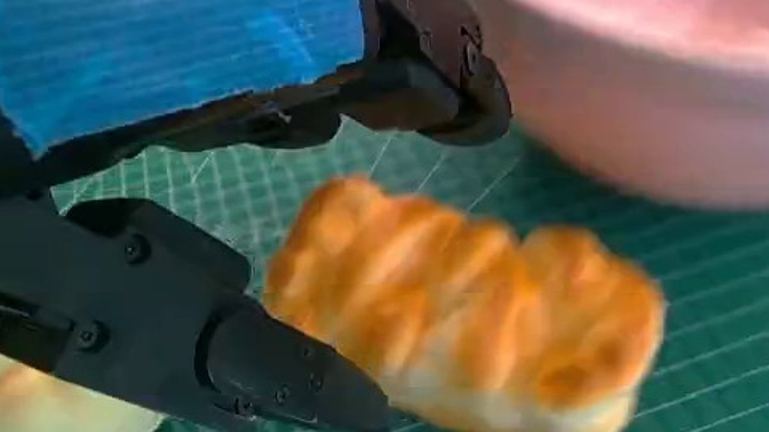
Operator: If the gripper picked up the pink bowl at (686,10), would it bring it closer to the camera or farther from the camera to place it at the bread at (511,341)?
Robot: closer
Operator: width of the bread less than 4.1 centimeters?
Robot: no
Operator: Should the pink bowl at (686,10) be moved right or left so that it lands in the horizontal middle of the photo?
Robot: left
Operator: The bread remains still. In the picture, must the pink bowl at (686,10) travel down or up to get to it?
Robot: down
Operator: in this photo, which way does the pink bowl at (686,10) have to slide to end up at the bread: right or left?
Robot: left
